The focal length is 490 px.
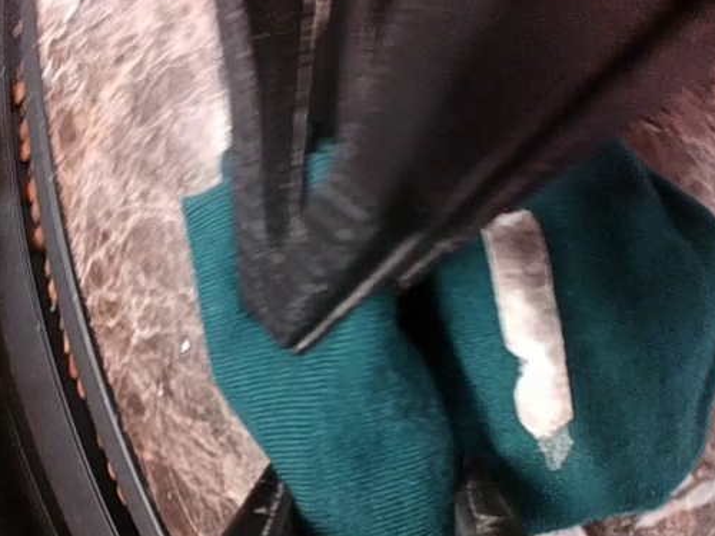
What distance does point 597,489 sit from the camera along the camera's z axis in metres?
0.074

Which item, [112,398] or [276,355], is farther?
[112,398]

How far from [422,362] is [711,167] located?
0.251 feet

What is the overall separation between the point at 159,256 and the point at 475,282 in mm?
76

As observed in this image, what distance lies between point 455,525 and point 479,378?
1.03 inches

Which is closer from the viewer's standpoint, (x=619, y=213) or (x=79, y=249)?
(x=619, y=213)

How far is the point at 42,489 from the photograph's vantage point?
0.122 m

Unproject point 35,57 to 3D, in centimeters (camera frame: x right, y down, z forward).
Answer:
(-10.9, -7.3, 13.2)

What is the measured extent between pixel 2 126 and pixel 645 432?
0.200 metres

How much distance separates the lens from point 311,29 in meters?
0.060

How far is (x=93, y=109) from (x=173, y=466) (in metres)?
0.101

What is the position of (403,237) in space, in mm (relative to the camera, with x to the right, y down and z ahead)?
(5, -3, 50)

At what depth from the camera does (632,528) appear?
0.084m

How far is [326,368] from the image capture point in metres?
0.068

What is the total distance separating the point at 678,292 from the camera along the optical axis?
7.5 centimetres

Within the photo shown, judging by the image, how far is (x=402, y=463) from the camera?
66mm

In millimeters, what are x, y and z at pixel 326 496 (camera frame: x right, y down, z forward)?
(-5, 32, 64)

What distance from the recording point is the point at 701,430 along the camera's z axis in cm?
7.6

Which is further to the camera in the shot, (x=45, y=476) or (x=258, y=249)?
(x=45, y=476)

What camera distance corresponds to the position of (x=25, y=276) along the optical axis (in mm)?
126

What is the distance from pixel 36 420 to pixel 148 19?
123mm
